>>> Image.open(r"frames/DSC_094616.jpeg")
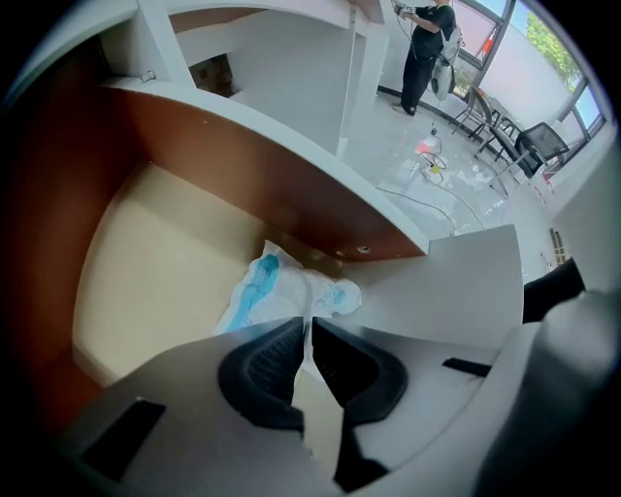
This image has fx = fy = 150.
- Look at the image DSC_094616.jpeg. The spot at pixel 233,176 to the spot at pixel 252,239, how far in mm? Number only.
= 71
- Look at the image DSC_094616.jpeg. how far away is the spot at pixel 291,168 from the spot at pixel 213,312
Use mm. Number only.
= 154
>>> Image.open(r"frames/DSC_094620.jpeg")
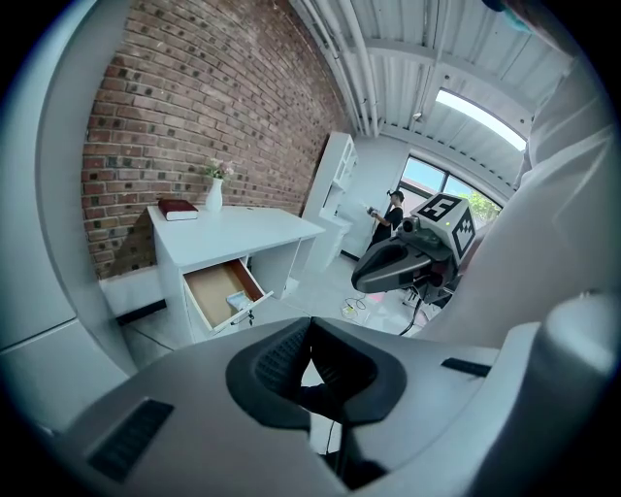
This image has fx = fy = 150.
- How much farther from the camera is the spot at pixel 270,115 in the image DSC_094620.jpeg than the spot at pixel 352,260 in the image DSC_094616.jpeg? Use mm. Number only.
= 814
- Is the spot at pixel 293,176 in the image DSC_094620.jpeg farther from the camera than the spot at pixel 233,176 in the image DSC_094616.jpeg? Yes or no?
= Yes.
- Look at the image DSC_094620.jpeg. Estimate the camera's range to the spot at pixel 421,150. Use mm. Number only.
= 2378
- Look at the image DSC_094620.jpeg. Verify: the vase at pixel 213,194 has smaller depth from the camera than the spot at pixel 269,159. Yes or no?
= Yes.
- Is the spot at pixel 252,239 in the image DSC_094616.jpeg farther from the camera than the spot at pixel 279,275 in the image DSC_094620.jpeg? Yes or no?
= No.
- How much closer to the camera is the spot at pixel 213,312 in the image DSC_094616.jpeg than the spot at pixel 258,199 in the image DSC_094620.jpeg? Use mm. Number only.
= 1260
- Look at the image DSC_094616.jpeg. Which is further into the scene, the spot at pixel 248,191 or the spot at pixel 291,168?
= spot at pixel 248,191
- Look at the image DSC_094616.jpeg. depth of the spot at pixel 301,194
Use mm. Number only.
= 91
